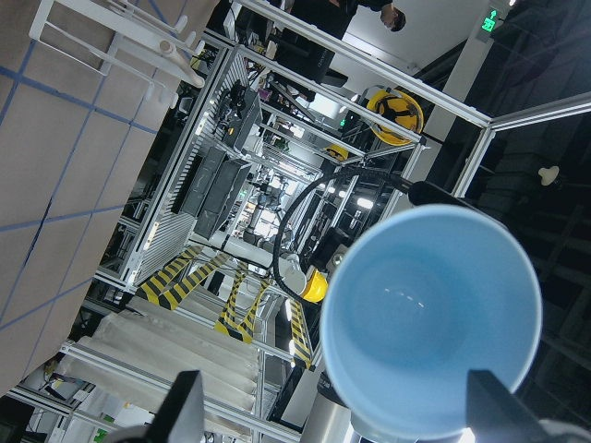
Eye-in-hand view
* **gripper advance to level with the cup (millimeters):** 54
* **horizontal and vertical TCP correction for the cup (millimeters; positive means right and up):** 55, 14
